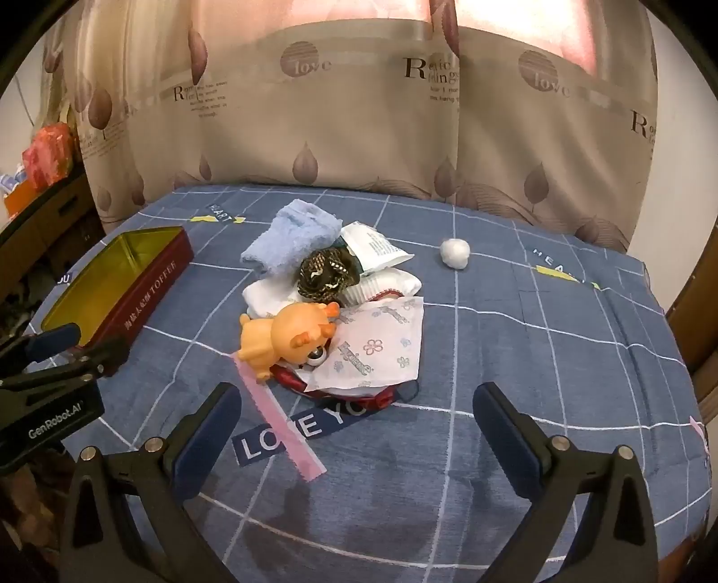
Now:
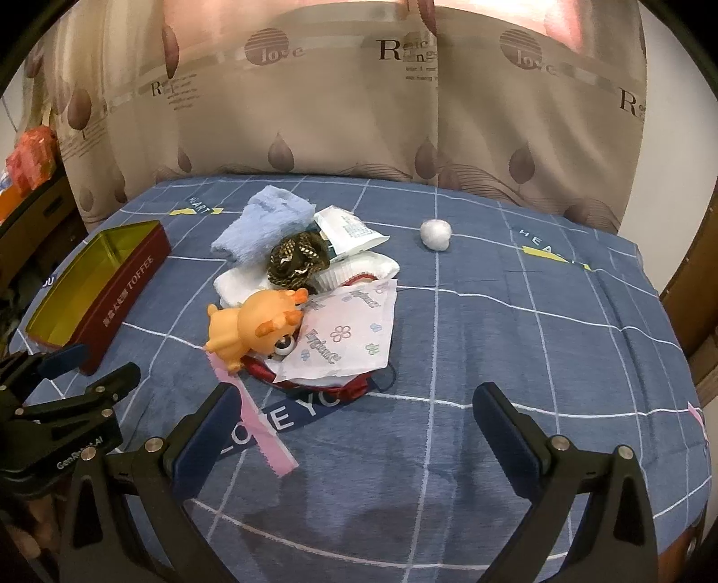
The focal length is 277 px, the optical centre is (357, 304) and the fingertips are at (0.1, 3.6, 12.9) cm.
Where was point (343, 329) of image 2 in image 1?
[375, 343]
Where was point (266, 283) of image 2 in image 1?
[296, 295]
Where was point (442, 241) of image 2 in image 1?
[461, 259]
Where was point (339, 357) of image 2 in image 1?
[371, 369]
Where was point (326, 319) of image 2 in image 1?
[357, 332]
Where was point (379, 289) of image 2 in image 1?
[406, 305]
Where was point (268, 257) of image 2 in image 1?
[298, 270]
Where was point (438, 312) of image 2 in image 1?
[457, 329]
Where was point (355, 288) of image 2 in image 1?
[382, 303]
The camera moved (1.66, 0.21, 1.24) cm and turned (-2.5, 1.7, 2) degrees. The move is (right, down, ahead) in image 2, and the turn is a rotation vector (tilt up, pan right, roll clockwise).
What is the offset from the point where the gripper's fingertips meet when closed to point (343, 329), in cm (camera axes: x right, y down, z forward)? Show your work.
Match in image 1: (375, 343)
Lens distortion: small
With the camera's turn undone = (375, 343) rotated by (2.5, -1.7, -2) degrees = (368, 330)
Disparity in x = 368 − 343 = 25 px
Pixels from centre = 368 − 357 = 11 px
Depth = (focal length × move right − pixels from centre × move ahead) ÷ disparity = (277 × 1.66 − 11 × 1.24) ÷ 25 = (459.82 − 13.64) ÷ 25 = 446.18 ÷ 25 = 17.8 cm
Right of the camera = (x − centre x) × depth ÷ focal length = (343 − 357) × 17.8 ÷ 277 = -0.9 cm
Down from the camera = (y − centre y) × depth ÷ focal length = (329 − 304) × 17.8 ÷ 277 = 1.6 cm
Offset = (right, down, depth) − fingertips = (-0.9, 1.6, 17.8) − (0.1, 3.6, 12.9) = (-1.0, -2.0, 4.9) cm
Would closing now pinch that exact spot? no
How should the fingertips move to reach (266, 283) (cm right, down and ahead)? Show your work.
Match in image 1: (296, 295)
Lens distortion: too large to triangulate
Estimated depth ≈ 24.6 cm
Right of the camera ≈ -8.4 cm
Down from the camera ≈ -2.0 cm
Offset = (right, down, depth) − fingertips = (-8.4, -2.0, 24.6) − (0.1, 3.6, 12.9) = (-8.5, -5.6, 11.7) cm
Would closing now pinch that exact spot? no
